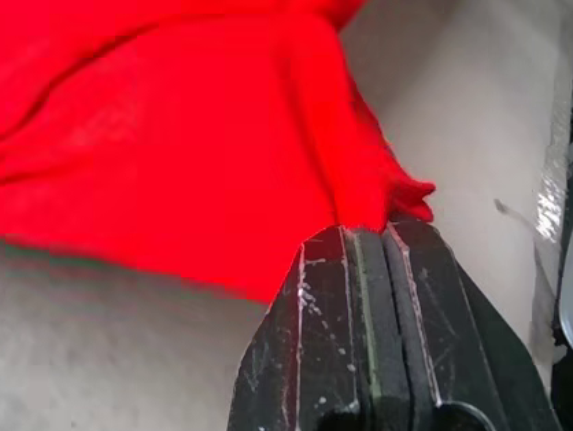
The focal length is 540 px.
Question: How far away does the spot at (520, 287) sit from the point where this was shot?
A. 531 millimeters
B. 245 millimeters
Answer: B.

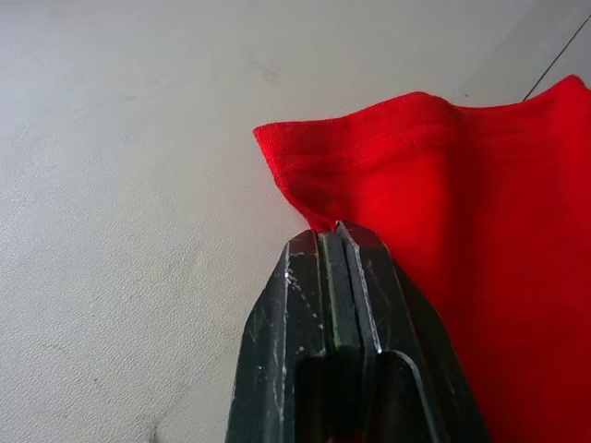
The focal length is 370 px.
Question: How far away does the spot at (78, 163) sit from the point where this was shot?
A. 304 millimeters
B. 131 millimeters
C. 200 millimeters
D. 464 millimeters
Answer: B.

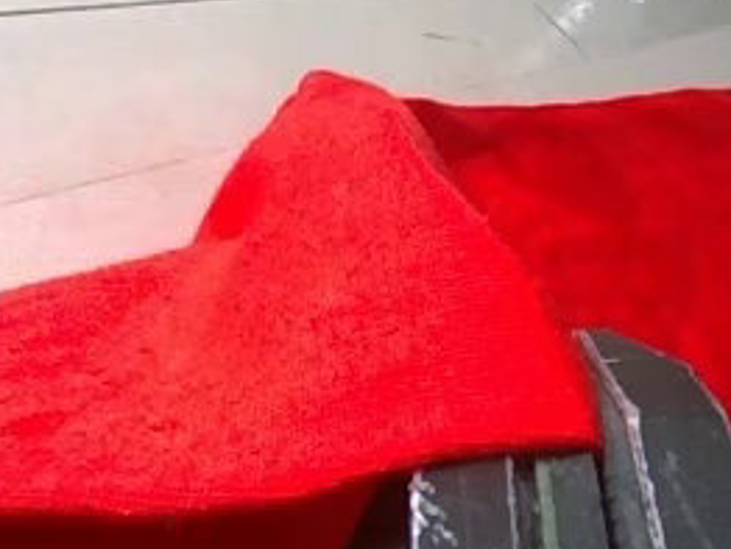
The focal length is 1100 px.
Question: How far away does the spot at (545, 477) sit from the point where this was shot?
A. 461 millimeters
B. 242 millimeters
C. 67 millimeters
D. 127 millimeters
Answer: C.

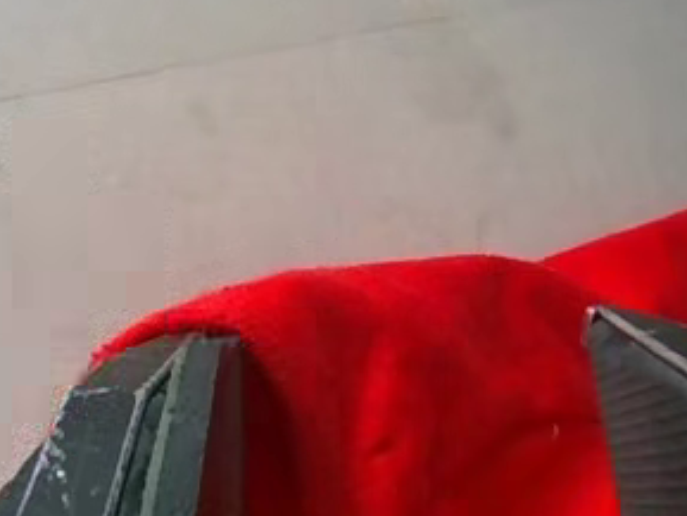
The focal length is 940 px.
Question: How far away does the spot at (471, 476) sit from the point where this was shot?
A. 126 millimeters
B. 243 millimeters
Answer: A.

